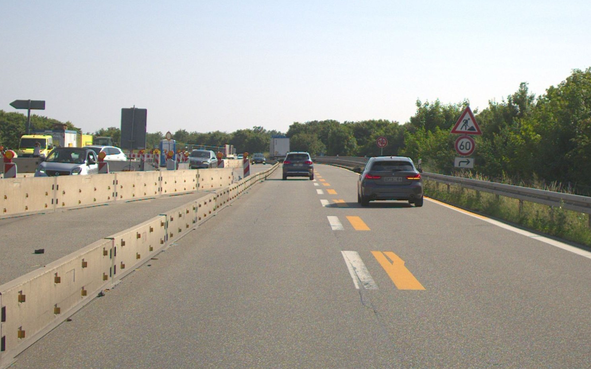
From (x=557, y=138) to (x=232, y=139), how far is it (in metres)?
13.9

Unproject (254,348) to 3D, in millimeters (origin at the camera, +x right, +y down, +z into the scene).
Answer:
(-309, 1241, 10355)

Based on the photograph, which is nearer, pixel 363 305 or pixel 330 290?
pixel 363 305

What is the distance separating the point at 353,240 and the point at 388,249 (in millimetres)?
2418

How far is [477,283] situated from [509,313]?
2860mm

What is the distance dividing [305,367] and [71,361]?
169 centimetres

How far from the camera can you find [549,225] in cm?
2790

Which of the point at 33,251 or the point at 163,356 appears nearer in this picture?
the point at 163,356

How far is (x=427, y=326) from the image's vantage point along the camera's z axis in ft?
38.6

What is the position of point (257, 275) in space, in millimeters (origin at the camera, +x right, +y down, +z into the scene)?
(-458, 1080, 16302)

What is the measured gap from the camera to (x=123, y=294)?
1416cm

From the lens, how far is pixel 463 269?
17523 mm

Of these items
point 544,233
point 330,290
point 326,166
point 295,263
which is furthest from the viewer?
point 326,166

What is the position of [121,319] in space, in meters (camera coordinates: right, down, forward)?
(-1.53, 1.18, 12.00)

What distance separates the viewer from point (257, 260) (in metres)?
18.6

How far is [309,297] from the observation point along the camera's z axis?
13891 millimetres

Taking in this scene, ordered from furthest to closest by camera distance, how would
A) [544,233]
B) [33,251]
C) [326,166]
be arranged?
[326,166], [544,233], [33,251]

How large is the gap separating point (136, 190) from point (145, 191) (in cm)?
111

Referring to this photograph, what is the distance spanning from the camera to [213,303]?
1336cm

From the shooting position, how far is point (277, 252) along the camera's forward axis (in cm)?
2006

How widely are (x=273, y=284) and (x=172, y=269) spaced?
2197mm

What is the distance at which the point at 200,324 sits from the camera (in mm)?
11732

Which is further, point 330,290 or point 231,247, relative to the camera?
point 231,247
